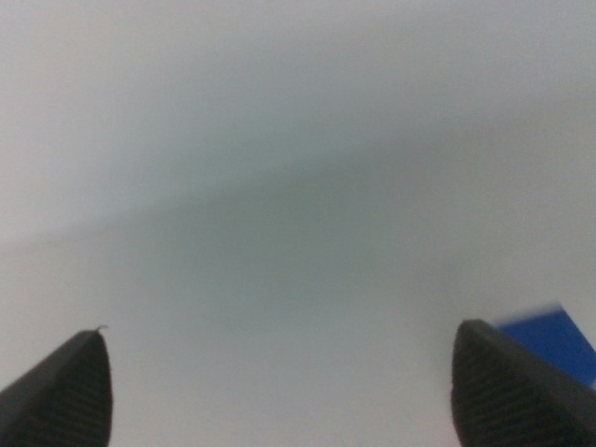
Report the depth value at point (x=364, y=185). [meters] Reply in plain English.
0.68 m.

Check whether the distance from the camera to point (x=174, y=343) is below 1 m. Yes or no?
yes

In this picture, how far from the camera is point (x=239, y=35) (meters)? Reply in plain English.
Approximately 0.52 m.

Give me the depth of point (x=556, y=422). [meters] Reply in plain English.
Its depth is about 0.08 m.

